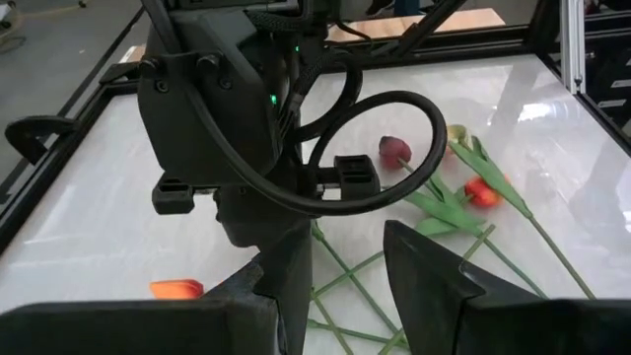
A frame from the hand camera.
Shift the hand to face the green stem @ x=577, y=277: how much over and up or down? Use a full sentence. -> In its own frame, the gripper should go toward the green stem @ x=577, y=277 by 8.5 inches right and 4.7 inches down.
from the fingertips, is the flower @ x=395, y=151 under 20 inches away
True or false? -> true
